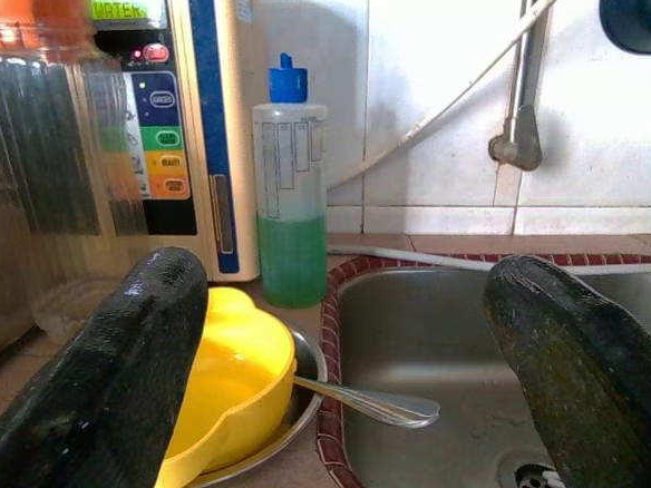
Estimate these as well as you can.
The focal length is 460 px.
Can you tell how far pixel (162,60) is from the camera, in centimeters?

~33.3 cm

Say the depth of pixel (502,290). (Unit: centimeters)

~9.7 cm

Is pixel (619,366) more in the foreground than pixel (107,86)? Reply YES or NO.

YES

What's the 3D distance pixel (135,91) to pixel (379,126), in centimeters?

~28.3 cm

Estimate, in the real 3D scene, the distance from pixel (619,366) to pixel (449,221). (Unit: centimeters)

~51.9 cm

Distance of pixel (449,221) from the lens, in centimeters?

~57.0 cm

